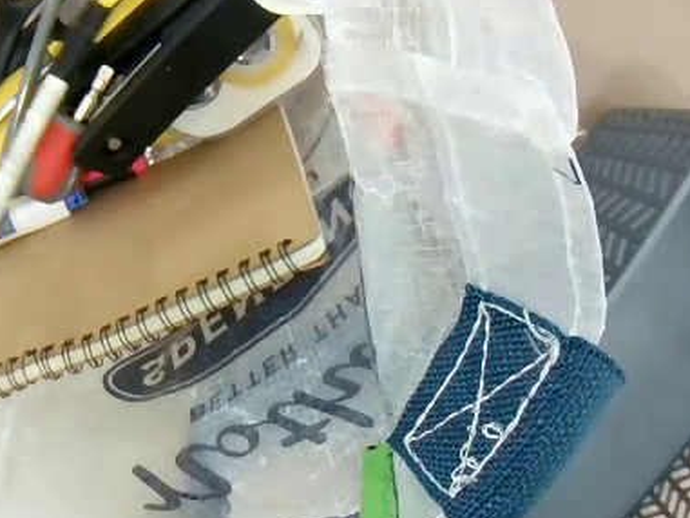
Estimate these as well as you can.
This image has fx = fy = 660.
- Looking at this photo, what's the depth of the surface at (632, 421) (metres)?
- 0.368 metres from the camera.
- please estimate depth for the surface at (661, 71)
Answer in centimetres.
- The camera is 35.2 centimetres from the surface at (661, 71).
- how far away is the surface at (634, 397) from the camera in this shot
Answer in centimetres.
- Its depth is about 36.5 centimetres.
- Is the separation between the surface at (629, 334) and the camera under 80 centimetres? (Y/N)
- Y
